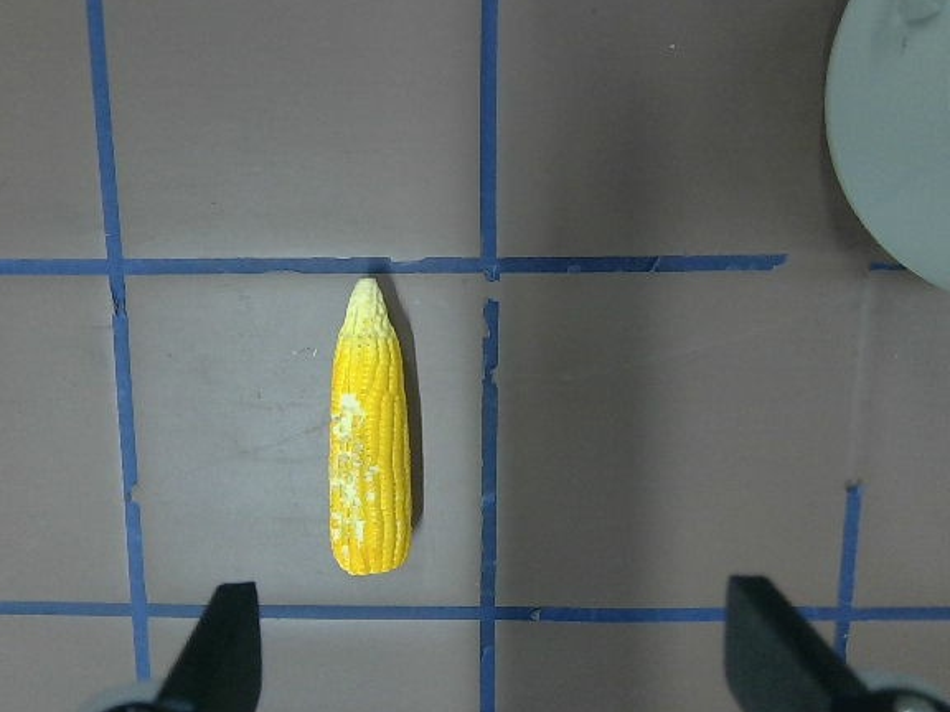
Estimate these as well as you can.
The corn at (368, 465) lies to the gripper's left.
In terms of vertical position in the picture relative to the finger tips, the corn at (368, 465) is further up.
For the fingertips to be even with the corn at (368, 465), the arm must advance 11 in.
